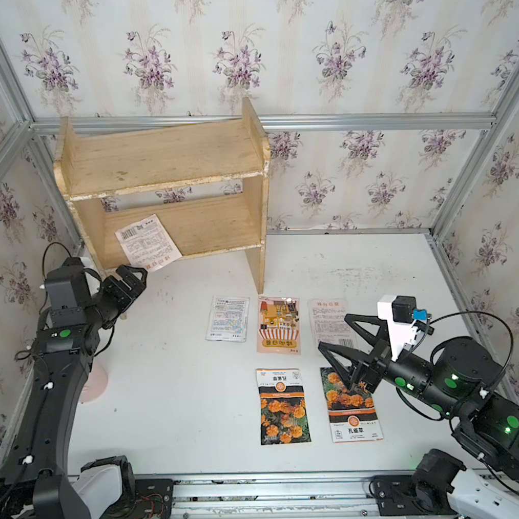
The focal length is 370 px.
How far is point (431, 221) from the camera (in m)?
1.259
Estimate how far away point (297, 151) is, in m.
1.066
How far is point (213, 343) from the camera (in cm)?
98.3
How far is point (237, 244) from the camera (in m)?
0.911
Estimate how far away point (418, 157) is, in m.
1.080
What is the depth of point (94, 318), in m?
0.643
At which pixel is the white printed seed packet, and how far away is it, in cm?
(229, 315), 102.2 cm
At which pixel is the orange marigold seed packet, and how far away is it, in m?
(284, 418), 0.846 m
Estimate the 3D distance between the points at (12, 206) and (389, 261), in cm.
105.8
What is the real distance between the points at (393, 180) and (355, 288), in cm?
35.3
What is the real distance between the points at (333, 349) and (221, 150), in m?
0.470
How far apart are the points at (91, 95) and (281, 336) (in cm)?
77.1
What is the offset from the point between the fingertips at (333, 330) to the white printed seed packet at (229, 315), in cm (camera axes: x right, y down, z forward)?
-19.4, 2.7, 39.7
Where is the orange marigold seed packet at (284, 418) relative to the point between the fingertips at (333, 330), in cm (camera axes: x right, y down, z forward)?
-6.1, 23.5, 22.2
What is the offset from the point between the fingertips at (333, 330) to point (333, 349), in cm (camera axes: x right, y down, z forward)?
-1.3, 1.9, -5.5
